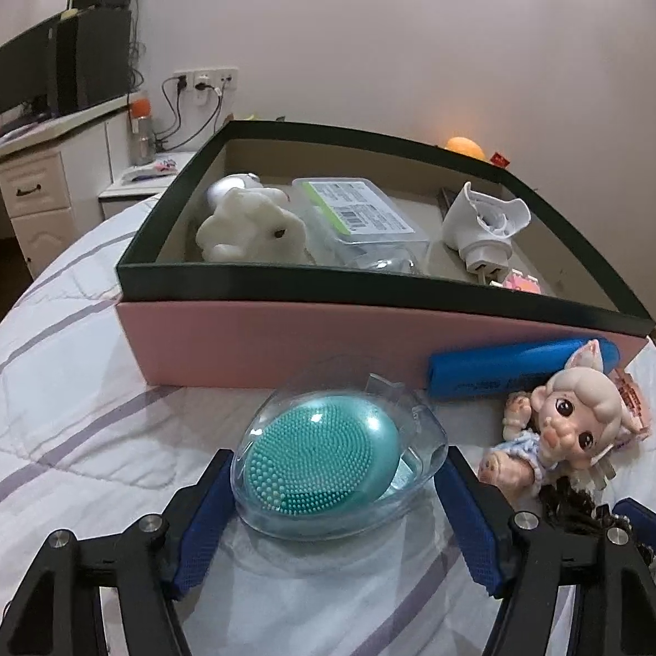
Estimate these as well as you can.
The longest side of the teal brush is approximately 4.8 centimetres.
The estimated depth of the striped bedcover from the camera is 8.6 centimetres.
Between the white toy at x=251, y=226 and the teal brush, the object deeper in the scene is the white toy.
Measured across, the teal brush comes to 3.4 centimetres.
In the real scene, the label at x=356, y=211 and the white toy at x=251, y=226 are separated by 6.5 centimetres, point to point.
